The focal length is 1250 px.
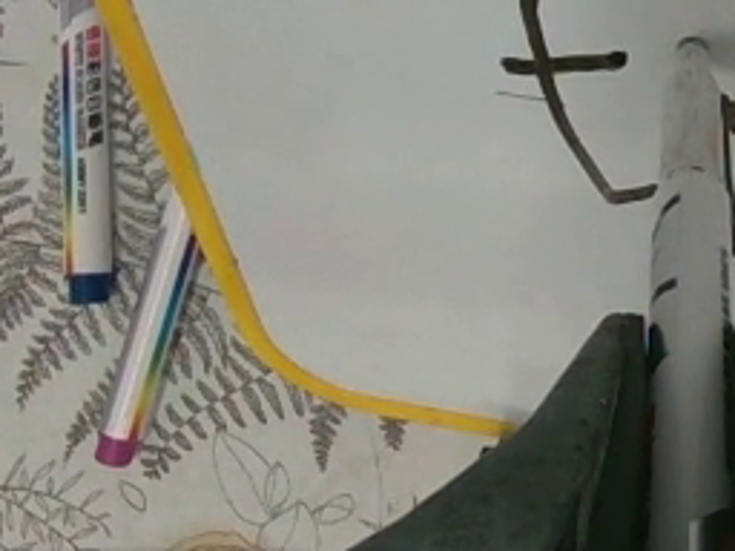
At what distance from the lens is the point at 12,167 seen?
1.139 ft

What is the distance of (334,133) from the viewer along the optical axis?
21.6 cm

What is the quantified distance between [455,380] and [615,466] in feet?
0.555

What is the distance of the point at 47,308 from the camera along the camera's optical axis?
0.345m

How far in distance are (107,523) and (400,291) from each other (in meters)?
0.129

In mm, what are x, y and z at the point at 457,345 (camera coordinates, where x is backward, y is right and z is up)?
(-256, 19, -14)

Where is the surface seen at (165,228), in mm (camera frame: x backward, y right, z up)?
(-323, -46, 12)

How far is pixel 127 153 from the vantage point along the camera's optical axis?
0.334m

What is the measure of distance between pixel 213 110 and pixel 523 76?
5.9 cm

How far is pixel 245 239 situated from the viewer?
251 millimetres

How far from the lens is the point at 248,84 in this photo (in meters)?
0.214

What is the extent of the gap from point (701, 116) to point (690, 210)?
0.78 inches

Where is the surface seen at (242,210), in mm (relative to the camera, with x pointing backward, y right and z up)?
(-244, -21, 12)

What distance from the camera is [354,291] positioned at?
0.253 metres

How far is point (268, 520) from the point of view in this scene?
12.79 inches

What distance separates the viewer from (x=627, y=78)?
0.182m

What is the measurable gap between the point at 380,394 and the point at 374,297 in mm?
37
